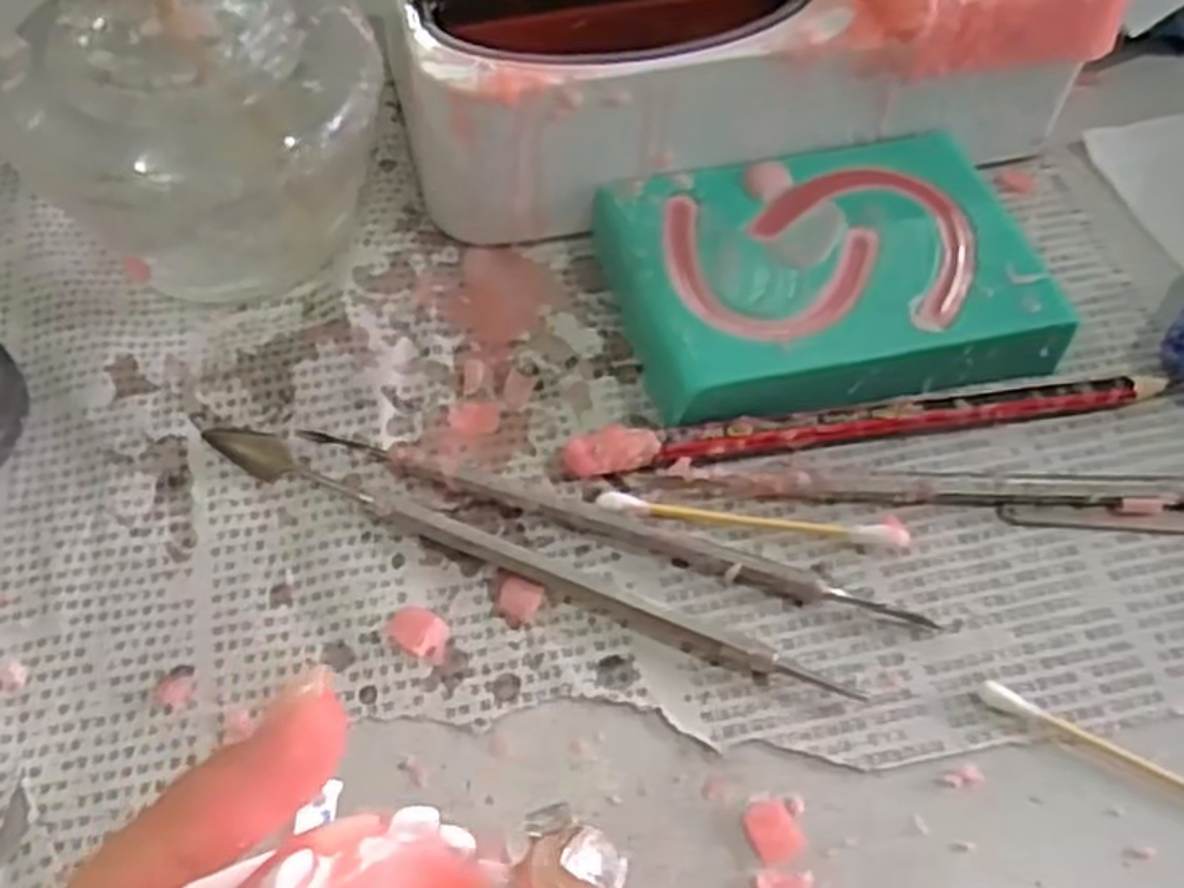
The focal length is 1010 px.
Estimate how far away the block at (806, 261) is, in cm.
27.5
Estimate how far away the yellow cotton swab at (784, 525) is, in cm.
24.3
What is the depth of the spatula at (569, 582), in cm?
23.7
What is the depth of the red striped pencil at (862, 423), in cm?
25.4
